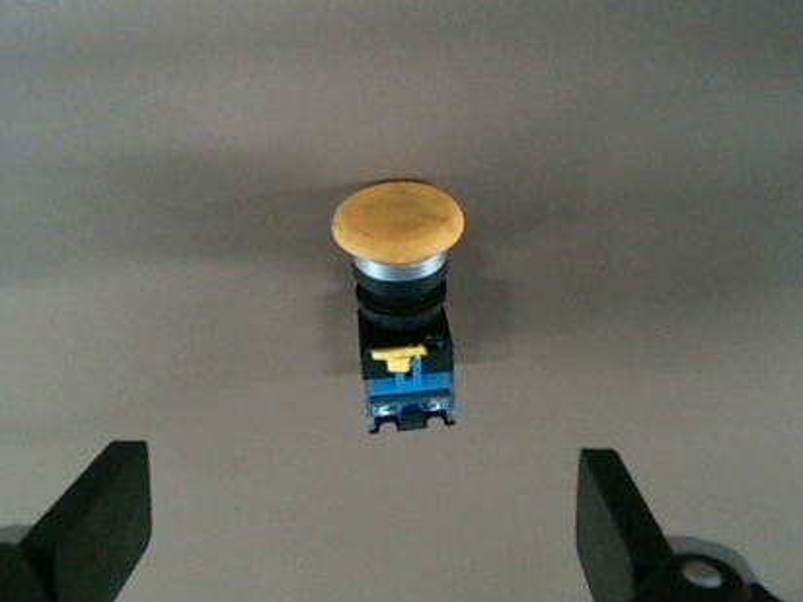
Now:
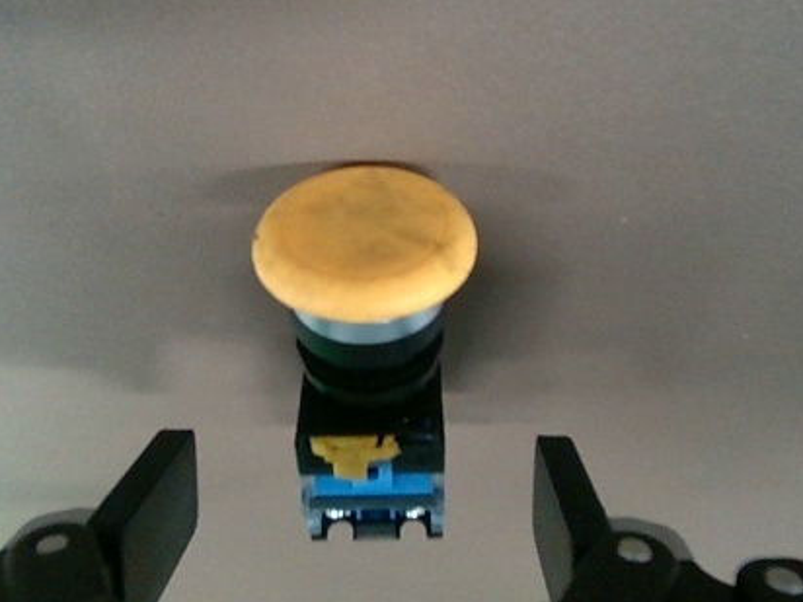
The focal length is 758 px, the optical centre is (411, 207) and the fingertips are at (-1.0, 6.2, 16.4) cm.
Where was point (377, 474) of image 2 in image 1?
[411, 376]
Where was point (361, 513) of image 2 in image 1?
[401, 409]
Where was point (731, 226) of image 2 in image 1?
[618, 208]
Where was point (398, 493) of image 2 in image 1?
[425, 390]
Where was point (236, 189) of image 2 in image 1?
[310, 203]
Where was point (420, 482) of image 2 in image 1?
[439, 379]
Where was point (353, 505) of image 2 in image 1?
[397, 402]
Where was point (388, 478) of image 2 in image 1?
[419, 378]
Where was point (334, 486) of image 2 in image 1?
[384, 387]
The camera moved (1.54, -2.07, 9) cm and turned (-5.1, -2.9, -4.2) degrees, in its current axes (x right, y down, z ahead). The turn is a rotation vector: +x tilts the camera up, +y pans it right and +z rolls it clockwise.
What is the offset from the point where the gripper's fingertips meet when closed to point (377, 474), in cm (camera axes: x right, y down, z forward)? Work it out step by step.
Same point in image 1: (411, 376)
Lens distortion: small
Corrected for the turn = (411, 376) rotated by (5.1, 2.9, 4.2) degrees = (439, 307)
Shift in y = 307 - 474 = -167 px
Pixels from centre = 307 - 207 = 100 px
Depth = (focal length * move down - pixels from centre * move ahead) / shift = (758 * (-2.07) - 100 * 9) / (-167) = (-1569.06 - 900) / (-167) = -2469.06 / (-167) = 14.8 cm
Right of the camera = (x - centre x) * depth / focal length = (377 - 411) * 14.8 / 758 = -0.7 cm
Down from the camera = (y - centre y) * depth / focal length = (474 - 207) * 14.8 / 758 = 5.2 cm
From the fingertips = (right, down, depth) - fingertips = (-0.7, 5.2, 14.8) - (-1.0, 6.2, 16.4) = (0.3, -1.0, -1.6) cm
Would the fingertips close on that exact spot? maybe
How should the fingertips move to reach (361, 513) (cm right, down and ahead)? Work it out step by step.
Same point in image 1: (401, 409)
Lens distortion: small
Corrected for the turn = (401, 409) rotated by (5.1, 2.9, 4.2) degrees = (427, 338)
Shift in y = 338 - 513 = -175 px
Pixels from centre = 338 - 207 = 131 px
Depth = (focal length * move down - pixels from centre * move ahead) / shift = (758 * (-2.07) - 131 * 9) / (-175) = (-1569.06 - 1179) / (-175) = -2748.06 / (-175) = 15.7 cm
Right of the camera = (x - centre x) * depth / focal length = (361 - 411) * 15.7 / 758 = -1.0 cm
Down from the camera = (y - centre y) * depth / focal length = (513 - 207) * 15.7 / 758 = 6.3 cm
From the fingertips = (right, down, depth) - fingertips = (-1.0, 6.3, 15.7) - (-1.0, 6.2, 16.4) = (0.0, 0.1, -0.7) cm
Would the fingertips close on that exact spot? yes
